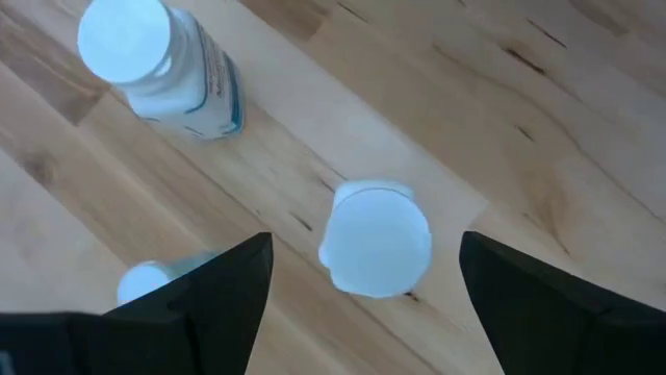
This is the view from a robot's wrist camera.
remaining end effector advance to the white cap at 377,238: 1.1 centimetres
